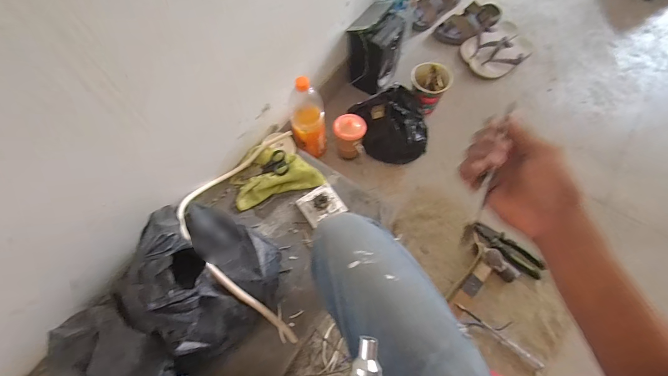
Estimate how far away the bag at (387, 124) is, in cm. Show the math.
Edges: (376, 93), (409, 163)
Actual size ≈ 20.8 cm
Size in pixels = sqrt((409 - 376)^2 + (163 - 93)^2) = 77 px
Focal length ≈ 320 px
Distance = focal length * actual size / size in pixels = 320 * 20.8 / 77 = 86.4 cm
